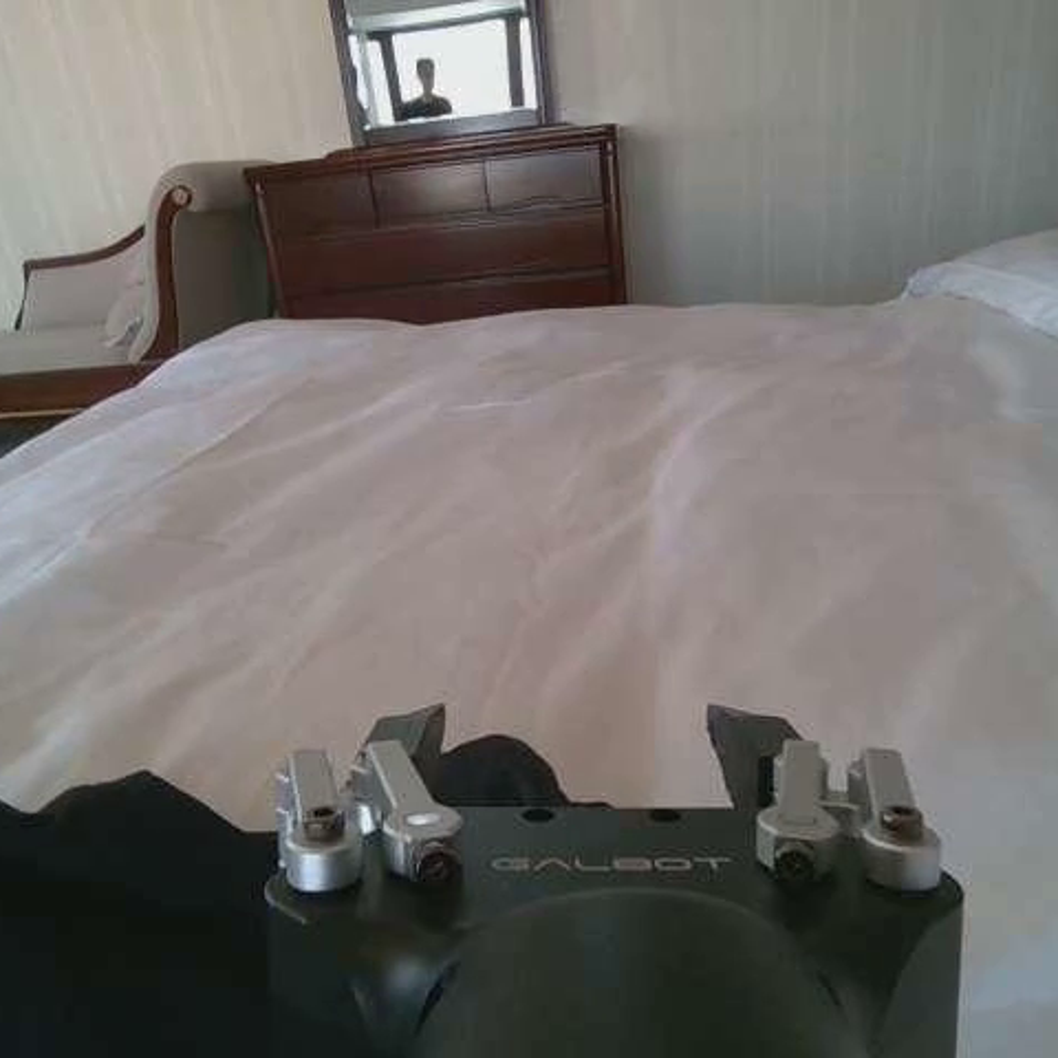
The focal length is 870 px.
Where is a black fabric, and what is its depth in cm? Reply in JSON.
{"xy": [91, 924], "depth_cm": 26.1}
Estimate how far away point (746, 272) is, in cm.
306.8
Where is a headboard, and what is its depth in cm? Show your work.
Pixel: (477, 225)
Edge pixels: (268, 247), (621, 211)
Span in the image = √((621 - 268)² + (247 - 211)²) = 355 px
Physical span ≈ 112.6 cm
Depth = focal length × physical span / span in the image = 870 × 112.6 / 355 = 275.9 cm
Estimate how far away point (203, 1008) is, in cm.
24.2
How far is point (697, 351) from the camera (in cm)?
94.5
